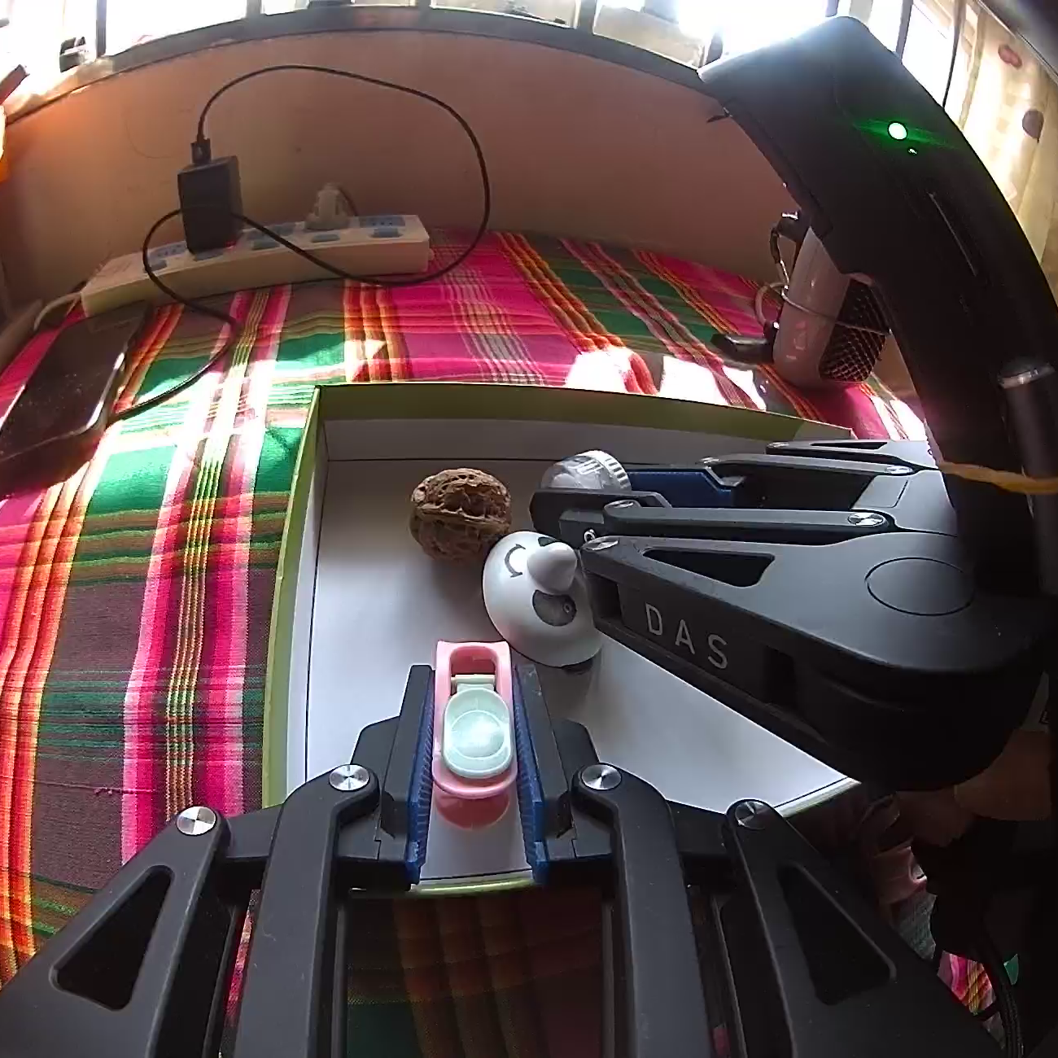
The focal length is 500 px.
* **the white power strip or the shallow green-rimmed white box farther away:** the white power strip
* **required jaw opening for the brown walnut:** 3.0 cm
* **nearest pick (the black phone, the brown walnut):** the brown walnut
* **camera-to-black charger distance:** 24.1 cm
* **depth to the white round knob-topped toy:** 12.8 cm
